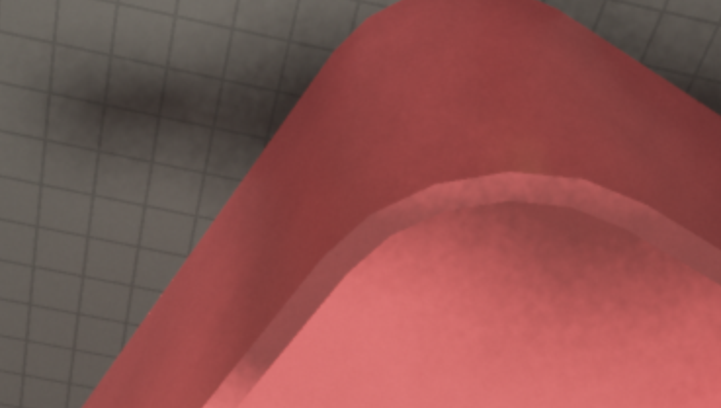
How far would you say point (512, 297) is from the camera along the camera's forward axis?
27.3cm

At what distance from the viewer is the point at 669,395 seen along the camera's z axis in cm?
29.2

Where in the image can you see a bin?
(516, 381)

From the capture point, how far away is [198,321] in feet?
0.730

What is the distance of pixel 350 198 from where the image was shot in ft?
0.567

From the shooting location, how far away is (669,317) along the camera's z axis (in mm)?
276

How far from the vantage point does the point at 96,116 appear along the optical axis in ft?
0.805

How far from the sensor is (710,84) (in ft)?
0.792
